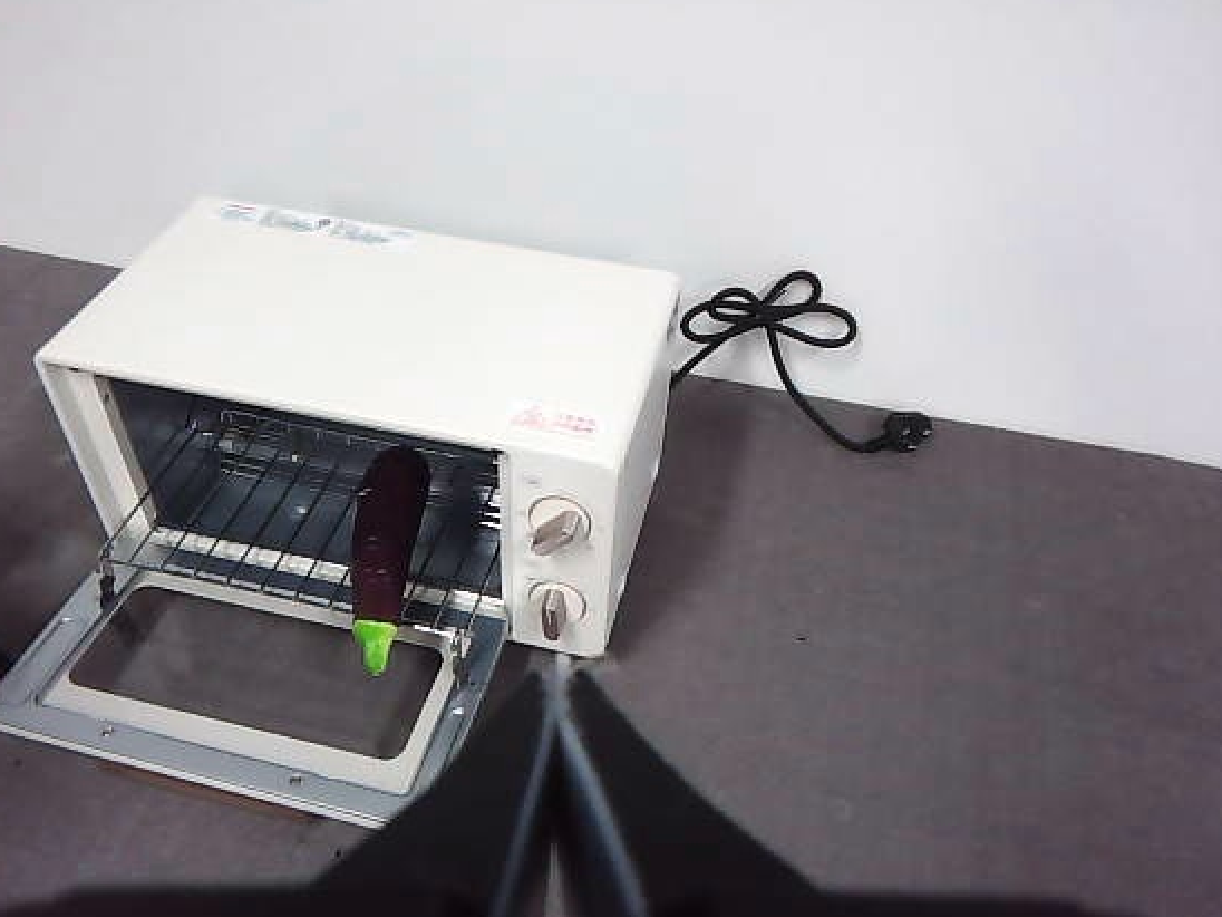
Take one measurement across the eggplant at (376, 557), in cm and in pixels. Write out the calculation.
Actual span ≈ 3.7 cm
Edges: (351, 551), (410, 565)
Apparent span = √((410 − 351)² + (565 − 551)²) = 61 px
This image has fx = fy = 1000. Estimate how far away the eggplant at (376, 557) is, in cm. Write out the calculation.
Distance = focal length × actual span ÷ apparent span = 1000 × 3.7 ÷ 61 = 60.7 cm
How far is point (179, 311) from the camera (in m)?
0.641
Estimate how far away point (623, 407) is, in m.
0.586
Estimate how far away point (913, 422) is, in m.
0.886
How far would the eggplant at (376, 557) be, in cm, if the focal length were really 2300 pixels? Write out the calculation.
Distance = focal length × actual span ÷ apparent span = 2300 × 3.7 ÷ 61 = 139.5 cm
